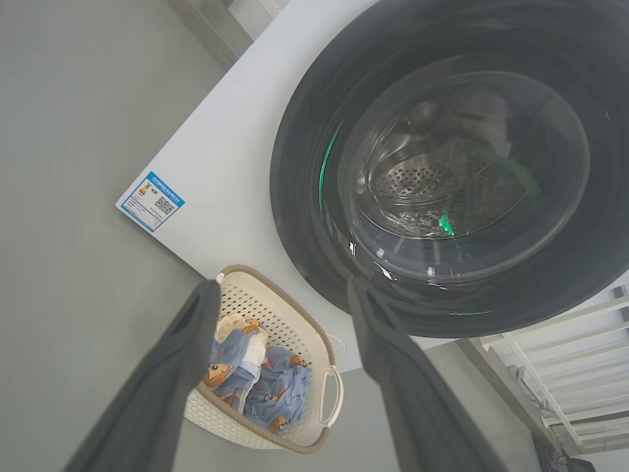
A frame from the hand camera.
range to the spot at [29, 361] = 35 cm
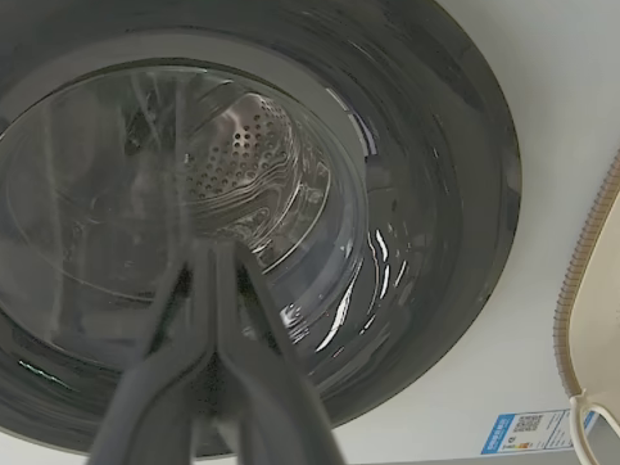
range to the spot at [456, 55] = 37 cm
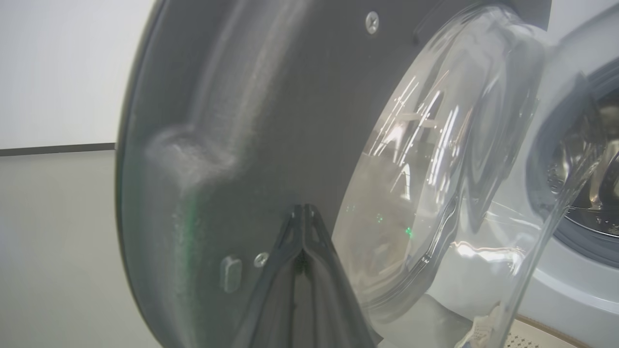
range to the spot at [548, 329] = 40 cm
